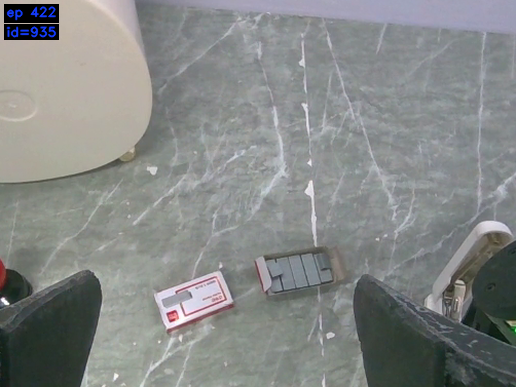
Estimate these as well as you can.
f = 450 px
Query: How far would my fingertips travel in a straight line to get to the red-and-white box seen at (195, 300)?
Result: about 11.0 in
